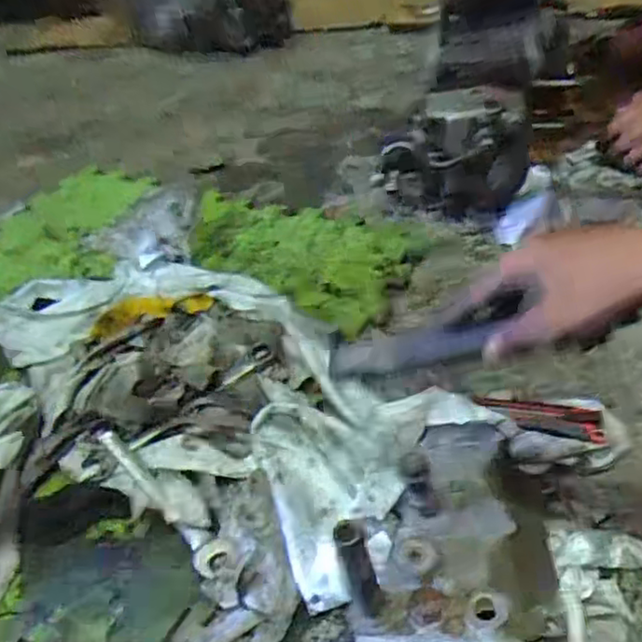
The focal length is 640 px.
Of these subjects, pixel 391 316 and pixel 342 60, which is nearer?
pixel 391 316

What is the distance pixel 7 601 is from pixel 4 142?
0.803m

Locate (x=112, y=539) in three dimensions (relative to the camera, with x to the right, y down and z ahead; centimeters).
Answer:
(-17.6, 18.5, 54.1)

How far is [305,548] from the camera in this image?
0.511 meters

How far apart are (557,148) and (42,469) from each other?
78.2cm

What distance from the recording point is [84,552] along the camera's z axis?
537mm

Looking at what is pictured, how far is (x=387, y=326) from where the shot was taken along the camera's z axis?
0.700 meters

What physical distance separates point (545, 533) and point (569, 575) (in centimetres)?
5.2

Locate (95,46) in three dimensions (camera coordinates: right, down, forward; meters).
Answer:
(-0.477, -0.582, 1.354)

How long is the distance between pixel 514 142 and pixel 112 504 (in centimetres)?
58.1

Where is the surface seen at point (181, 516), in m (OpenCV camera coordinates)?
(-0.117, 0.164, 0.536)

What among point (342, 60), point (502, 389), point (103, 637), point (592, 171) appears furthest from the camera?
point (342, 60)

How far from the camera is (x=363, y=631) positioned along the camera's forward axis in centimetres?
37.5

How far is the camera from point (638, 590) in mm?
478

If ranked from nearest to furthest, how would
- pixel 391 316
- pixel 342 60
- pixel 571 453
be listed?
pixel 571 453
pixel 391 316
pixel 342 60

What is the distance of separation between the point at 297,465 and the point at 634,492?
0.285m

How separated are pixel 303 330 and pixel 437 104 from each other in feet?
1.077

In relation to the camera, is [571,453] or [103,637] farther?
[571,453]

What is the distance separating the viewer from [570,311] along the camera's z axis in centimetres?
38.4

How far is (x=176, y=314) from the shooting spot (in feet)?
2.316

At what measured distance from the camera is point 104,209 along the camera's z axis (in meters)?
0.892

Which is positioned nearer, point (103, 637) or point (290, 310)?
point (103, 637)

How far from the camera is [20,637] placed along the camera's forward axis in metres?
0.494
